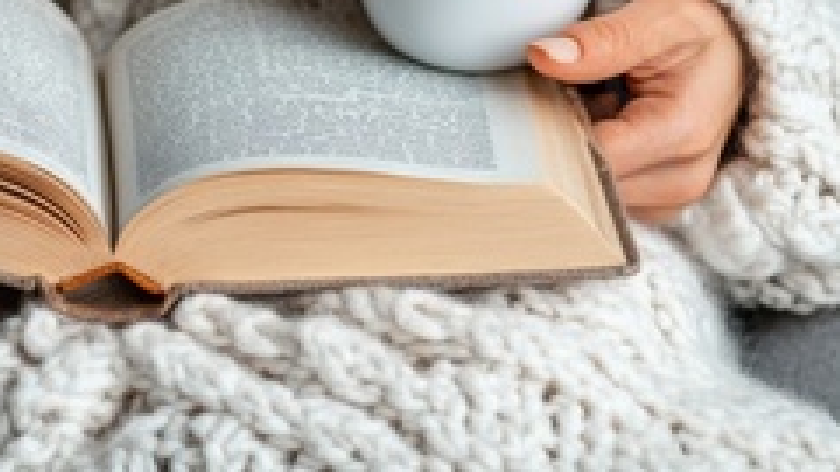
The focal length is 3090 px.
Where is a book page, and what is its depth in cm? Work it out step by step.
Pixel: (299, 99)
Opposite edges: (106, 82), (530, 117)
Size in the image = √((530 - 106)² + (117 - 82)²) = 425 px
Real size ≈ 12.8 cm
Distance = focal length · real size / size in the image = 3090 · 12.8 / 425 = 93.1 cm
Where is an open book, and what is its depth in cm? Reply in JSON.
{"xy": [120, 148], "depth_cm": 94.2}
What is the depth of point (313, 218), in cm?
90.3
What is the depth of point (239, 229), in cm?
90.4
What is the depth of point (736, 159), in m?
0.971
